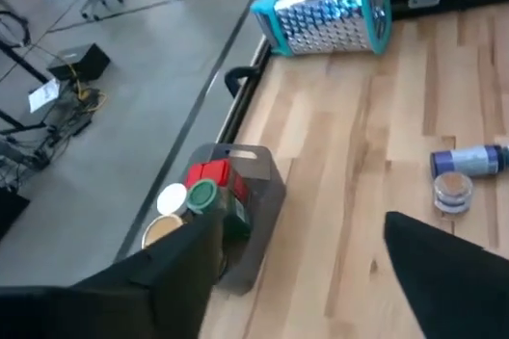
Pushing it away from the image centre, which direction does the purple bottle @ 477,161 go: right or left?
right
If this photo were printed on thin paper and held up to a light, would the small jar @ 453,186 look to the left or right of the green-lidded jar @ 209,197 when seen from the back?
left
Hauling the purple bottle @ 477,161 over to the green-lidded jar @ 209,197, which side of the purple bottle @ 477,161 is the trailing side, left or right?
right
